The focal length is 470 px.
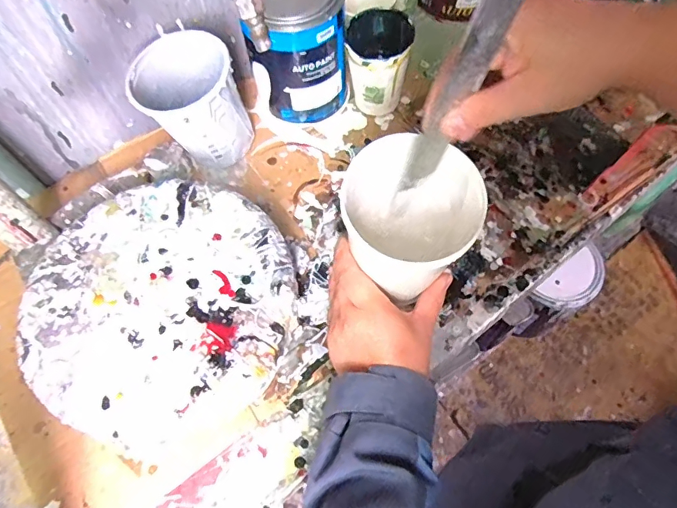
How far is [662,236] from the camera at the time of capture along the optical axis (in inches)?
56.03

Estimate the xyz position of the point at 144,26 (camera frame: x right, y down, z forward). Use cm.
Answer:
(-19.2, -22.4, 46.1)

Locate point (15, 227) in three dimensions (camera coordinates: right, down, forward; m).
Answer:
(-0.295, -0.024, 0.427)

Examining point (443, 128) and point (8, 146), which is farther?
point (8, 146)

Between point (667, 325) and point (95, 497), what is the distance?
58.09 inches

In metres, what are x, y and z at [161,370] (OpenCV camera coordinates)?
(-0.134, 0.088, 0.355)

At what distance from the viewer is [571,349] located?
51.42 inches

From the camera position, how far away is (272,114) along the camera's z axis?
0.547 meters

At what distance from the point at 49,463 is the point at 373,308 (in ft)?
0.988

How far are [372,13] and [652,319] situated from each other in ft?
4.216

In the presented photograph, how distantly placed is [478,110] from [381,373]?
20.2 centimetres

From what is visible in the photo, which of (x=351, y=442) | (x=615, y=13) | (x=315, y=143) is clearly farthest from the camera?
(x=315, y=143)

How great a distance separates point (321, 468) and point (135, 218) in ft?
0.864

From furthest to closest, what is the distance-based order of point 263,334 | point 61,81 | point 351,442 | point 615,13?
1. point 61,81
2. point 263,334
3. point 351,442
4. point 615,13

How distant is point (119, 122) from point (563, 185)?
1.601 feet

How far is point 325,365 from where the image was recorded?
41.9cm

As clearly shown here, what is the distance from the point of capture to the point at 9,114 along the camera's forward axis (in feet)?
1.446

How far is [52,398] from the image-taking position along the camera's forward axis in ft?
1.151

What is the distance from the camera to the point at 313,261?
1.539 feet

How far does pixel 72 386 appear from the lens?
1.150 ft

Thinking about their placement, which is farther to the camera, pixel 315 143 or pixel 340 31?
pixel 315 143

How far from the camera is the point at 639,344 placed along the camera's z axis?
1.319 m

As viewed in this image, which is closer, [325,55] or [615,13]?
[615,13]
